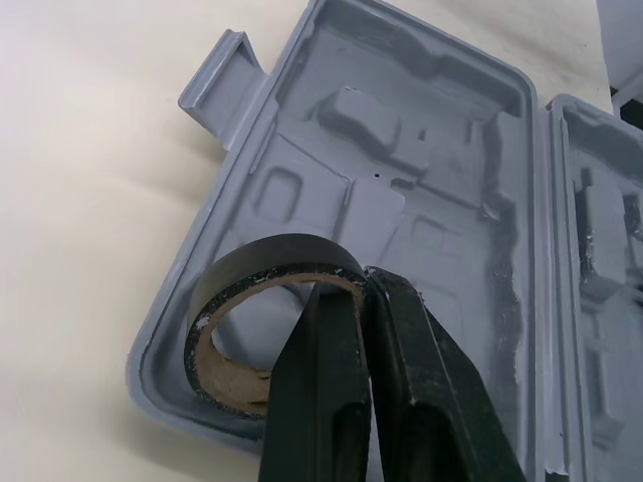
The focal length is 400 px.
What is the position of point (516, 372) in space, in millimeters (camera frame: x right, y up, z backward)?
(62, -42, -127)

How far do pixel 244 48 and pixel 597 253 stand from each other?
0.16 metres

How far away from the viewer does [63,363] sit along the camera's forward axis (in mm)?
105

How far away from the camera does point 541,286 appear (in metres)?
0.14

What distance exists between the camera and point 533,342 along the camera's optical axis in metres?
0.13

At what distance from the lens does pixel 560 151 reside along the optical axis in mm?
178

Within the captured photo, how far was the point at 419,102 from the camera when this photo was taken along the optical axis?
0.19m

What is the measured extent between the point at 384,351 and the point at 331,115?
110mm

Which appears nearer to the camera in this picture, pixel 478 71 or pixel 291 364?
pixel 291 364

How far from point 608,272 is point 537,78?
146mm

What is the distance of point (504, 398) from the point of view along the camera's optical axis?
128 millimetres

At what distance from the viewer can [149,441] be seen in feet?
0.33

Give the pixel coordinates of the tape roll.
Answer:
(261,263)

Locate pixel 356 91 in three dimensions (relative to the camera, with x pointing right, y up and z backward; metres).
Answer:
(0.012, 0.060, -0.157)

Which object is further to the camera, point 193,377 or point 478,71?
point 478,71

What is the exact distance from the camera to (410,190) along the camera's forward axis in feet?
0.53

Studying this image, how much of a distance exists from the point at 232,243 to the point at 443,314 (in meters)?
0.08

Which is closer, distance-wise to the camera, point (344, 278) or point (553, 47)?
point (344, 278)
